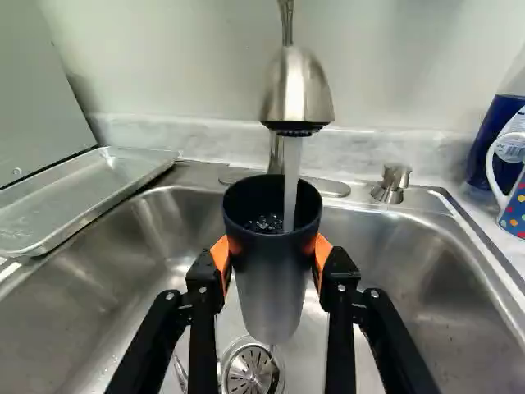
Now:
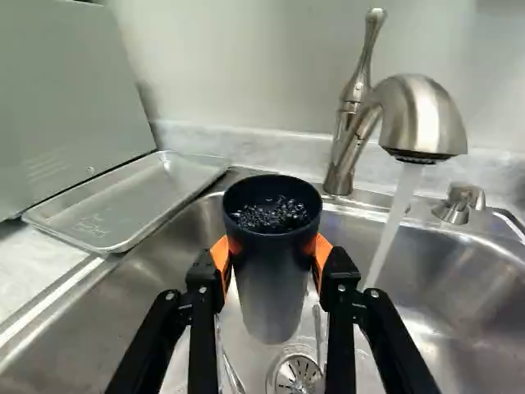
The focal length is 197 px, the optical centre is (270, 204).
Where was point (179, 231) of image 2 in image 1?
[118, 230]
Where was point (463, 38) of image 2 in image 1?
[389, 19]
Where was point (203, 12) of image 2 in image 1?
out of view
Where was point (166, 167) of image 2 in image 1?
[109, 163]
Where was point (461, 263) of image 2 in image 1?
[398, 240]
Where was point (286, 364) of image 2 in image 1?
[240, 355]
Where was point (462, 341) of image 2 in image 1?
[405, 315]
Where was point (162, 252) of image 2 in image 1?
[94, 253]
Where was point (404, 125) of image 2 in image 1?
[277, 97]
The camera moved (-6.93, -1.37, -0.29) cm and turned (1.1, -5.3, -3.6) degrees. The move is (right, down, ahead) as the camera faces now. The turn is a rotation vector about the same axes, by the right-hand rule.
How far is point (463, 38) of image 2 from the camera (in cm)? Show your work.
Same point in image 1: (389, 19)
Lens distortion: too large to triangulate
Estimated depth ≈ 29.3 cm
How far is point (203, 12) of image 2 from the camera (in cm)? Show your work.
Same point in image 1: out of view, so can't triangulate
Estimated depth ≈ 38.7 cm
